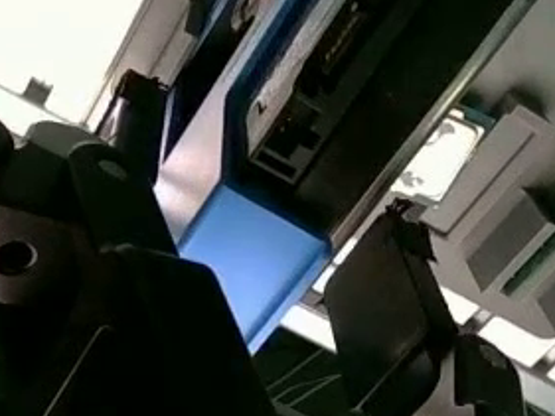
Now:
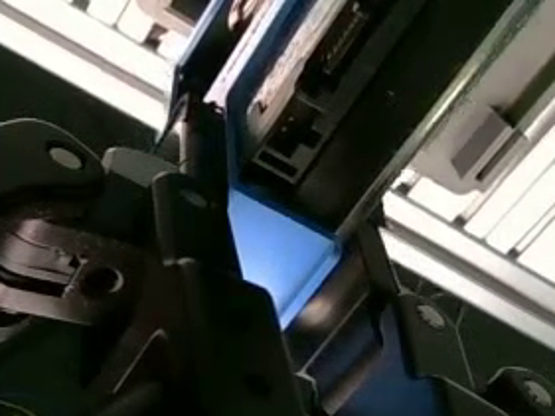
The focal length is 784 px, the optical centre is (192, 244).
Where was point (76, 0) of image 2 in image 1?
[30, 90]
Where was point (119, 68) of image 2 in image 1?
hidden
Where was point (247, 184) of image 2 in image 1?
moved
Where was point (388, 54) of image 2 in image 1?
moved
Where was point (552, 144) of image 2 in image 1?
out of view
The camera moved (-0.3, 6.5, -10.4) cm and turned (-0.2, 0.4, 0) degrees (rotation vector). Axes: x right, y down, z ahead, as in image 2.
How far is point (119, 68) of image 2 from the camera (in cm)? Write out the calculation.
In image 1: hidden, so can't triangulate
Depth: about 40.3 cm
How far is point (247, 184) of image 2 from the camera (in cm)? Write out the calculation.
In image 1: it moved, so can't triangulate
Depth: about 13.9 cm
